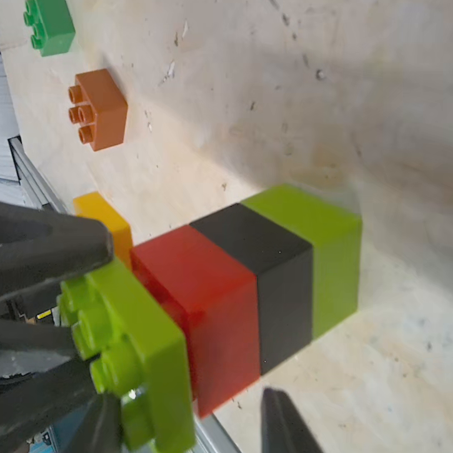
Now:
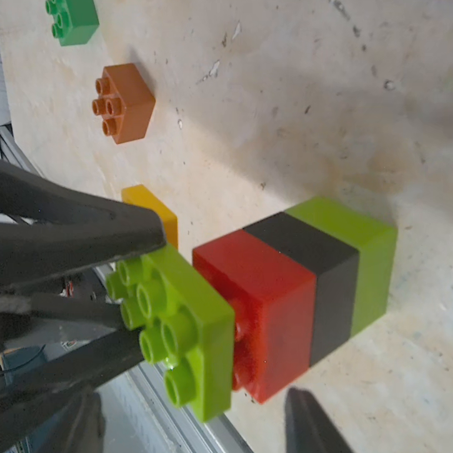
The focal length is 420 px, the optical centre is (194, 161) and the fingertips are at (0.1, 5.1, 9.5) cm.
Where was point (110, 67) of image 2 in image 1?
[81, 75]
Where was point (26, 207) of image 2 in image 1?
out of view
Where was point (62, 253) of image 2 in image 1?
out of view
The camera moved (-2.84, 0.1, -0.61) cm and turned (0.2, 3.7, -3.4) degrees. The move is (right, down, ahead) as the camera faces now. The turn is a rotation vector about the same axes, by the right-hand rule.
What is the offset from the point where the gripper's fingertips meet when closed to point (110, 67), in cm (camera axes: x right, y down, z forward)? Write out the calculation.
In image 1: (81, 75)
Lens distortion: small
With the camera's turn undone = (81, 75) rotated by (-0.2, -3.7, 3.4) degrees = (57, 67)
Disparity in x = 57 - 110 = -53 px
Pixels from centre = 57 - 194 = -137 px
Depth = (focal length * move right - pixels from centre * move ahead) / disparity = (420 * (-2.84) - (-137) * (-0.61)) / (-53) = (-1192.8 - 83.57) / (-53) = -1276.37 / (-53) = 24.1 cm
Right of the camera ≈ -4.8 cm
Down from the camera ≈ -5.0 cm
From the fingertips = (right, down, depth) - fingertips = (-4.8, -5.0, 24.1) - (0.1, 5.1, 9.5) = (-4.9, -10.1, 14.6) cm
Between the fingers? no
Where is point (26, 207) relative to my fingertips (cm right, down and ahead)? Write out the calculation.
In image 1: out of view, so can't triangulate
Depth ≈ 13.2 cm
Right of the camera = (x - centre x) * depth / focal length = (26 - 194) * 13.2 / 420 = -5.3 cm
Down from the camera = (y - centre y) * depth / focal length = (207 - 161) * 13.2 / 420 = 1.4 cm
From the fingertips = (right, down, depth) - fingertips = (-5.3, 1.4, 13.2) - (0.1, 5.1, 9.5) = (-5.4, -3.7, 3.7) cm
Between the fingers? no
